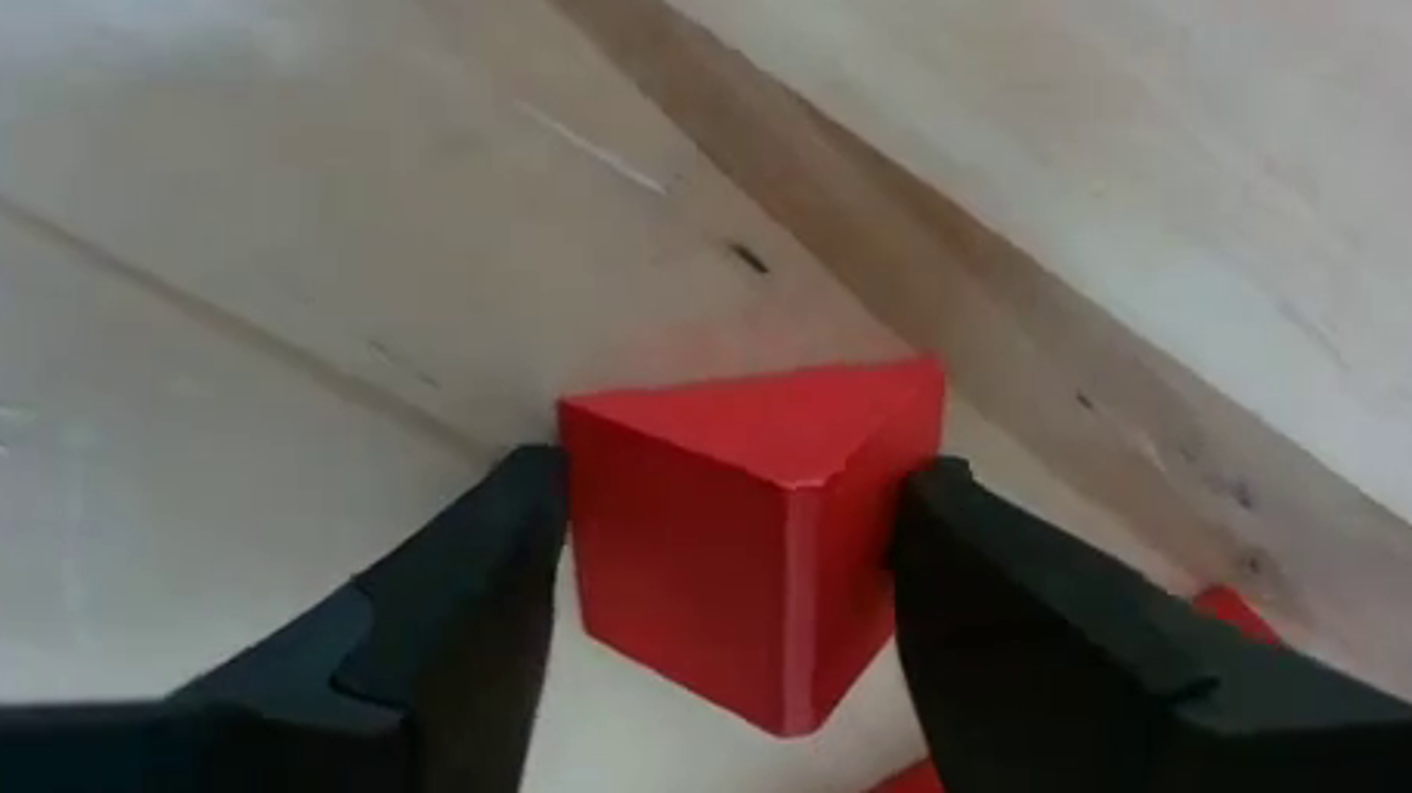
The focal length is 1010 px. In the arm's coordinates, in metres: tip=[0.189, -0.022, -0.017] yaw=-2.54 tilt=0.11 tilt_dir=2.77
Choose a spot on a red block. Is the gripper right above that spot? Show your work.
Red block: pixel (757, 537)
Going straight down, the gripper lands at: (739, 505)
Error right in the image ≈ -0.002 m
Error up in the image ≈ 0.011 m (measured parallel to the ground, though from here the point appears below the landing spot)
Image right, in the arm's axes = (cos(yaw), sin(yaw)) = (cos(-2.54), sin(-2.54)) = (-0.824, -0.566)
Image up, in the arm's axes = (-sin(yaw), cos(yaw)) = (0.566, -0.824)
Move = error right × image right + error up × image up = -0.002 × (-0.824, -0.566) + 0.011 × (0.566, -0.824) = (0.008, -0.008) m
Target = tip + move = (0.189, -0.022) + (0.008, -0.008) = (0.197, -0.030) m
Distance to move = √(0.008² + (-0.008)²) = 0.011 m
Lined up (within 0.02 m)? 0.011 < 0.02, so yes
